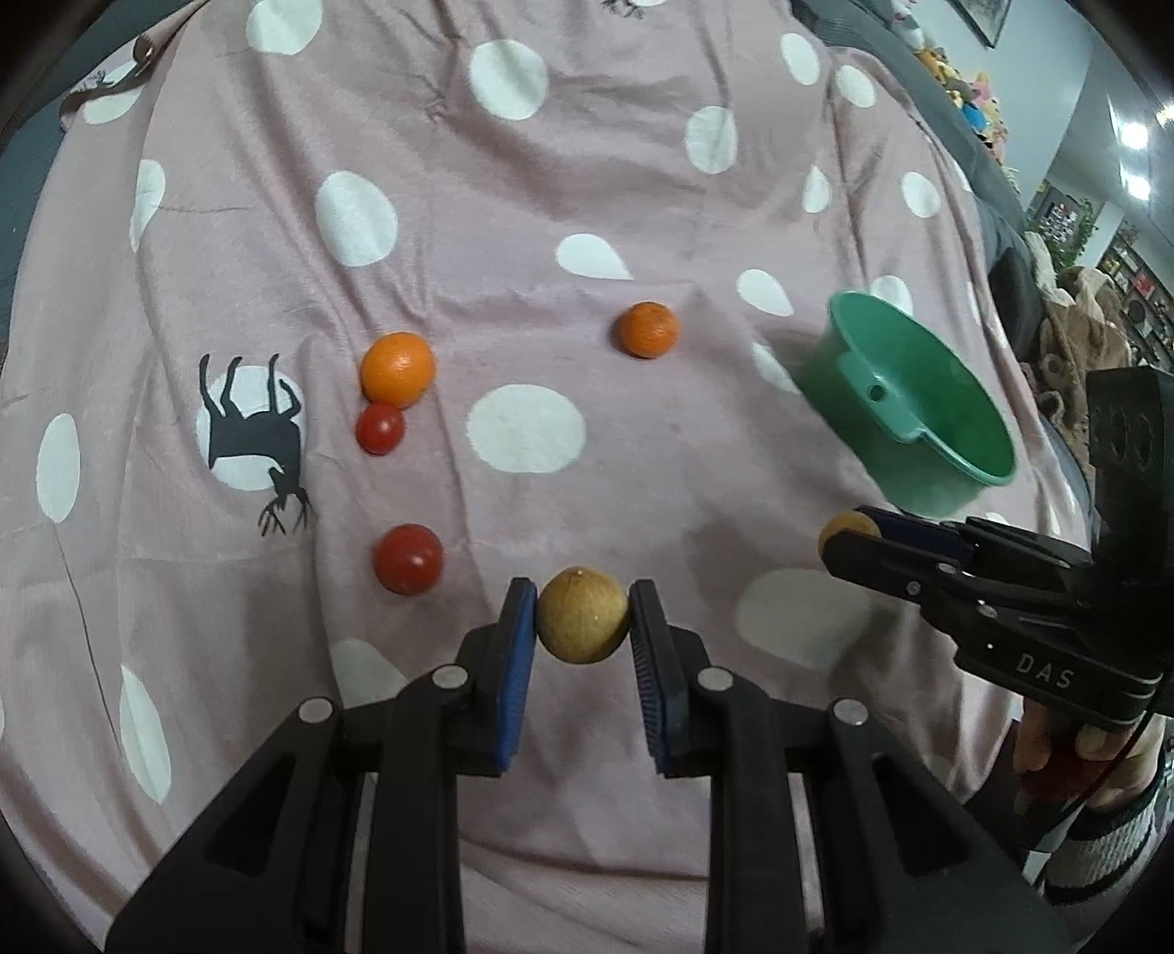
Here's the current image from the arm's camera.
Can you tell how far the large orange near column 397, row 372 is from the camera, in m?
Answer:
About 0.218 meters
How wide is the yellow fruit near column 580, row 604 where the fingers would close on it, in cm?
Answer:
About 2.2 centimeters
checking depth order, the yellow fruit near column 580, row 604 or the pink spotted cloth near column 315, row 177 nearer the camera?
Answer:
The yellow fruit
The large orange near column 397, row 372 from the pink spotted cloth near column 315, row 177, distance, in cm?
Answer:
About 15.1 centimeters
